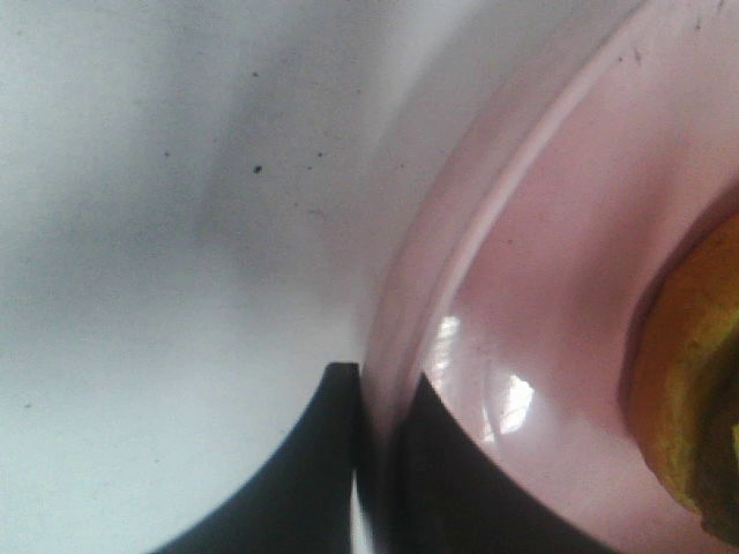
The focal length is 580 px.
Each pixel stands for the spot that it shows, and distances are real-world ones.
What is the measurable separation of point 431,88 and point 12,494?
14.0 centimetres

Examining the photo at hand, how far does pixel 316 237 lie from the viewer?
147 mm

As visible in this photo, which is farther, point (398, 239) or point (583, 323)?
point (398, 239)

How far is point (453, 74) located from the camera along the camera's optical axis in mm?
148

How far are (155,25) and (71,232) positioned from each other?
1.77 inches

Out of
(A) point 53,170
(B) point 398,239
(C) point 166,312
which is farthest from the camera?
(B) point 398,239

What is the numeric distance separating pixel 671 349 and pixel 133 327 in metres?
0.121

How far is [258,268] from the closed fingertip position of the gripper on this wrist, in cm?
4.5

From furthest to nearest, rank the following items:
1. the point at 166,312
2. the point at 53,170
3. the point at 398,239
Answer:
the point at 398,239
the point at 166,312
the point at 53,170

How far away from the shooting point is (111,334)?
0.431ft

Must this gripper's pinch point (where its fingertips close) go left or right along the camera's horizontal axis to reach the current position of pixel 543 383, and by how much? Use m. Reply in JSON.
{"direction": "right", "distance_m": 0.039}

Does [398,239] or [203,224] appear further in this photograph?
[398,239]

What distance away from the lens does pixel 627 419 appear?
140mm

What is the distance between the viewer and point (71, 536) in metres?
0.147

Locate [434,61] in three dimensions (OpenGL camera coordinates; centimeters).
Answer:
(1.6, 4.8, -14.4)

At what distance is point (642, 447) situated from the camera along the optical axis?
0.138 m

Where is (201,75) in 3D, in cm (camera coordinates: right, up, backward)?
(-3.4, 3.7, -11.9)

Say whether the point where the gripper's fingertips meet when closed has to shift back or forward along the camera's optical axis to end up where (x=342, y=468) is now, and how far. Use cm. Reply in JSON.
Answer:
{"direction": "back", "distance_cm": 4.1}

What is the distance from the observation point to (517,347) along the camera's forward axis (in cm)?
12.4

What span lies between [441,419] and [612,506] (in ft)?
0.270

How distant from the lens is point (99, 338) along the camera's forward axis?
13.1 centimetres

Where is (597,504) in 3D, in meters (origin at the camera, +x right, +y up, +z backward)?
(0.057, -0.062, -0.144)

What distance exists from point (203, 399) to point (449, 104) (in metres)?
0.100

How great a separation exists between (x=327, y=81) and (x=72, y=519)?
125mm

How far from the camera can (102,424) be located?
13.9cm

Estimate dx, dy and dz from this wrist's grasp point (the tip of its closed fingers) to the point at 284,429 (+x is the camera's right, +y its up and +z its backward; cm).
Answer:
(-2.4, -1.9, -4.6)

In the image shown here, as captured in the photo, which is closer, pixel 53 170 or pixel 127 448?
pixel 53 170
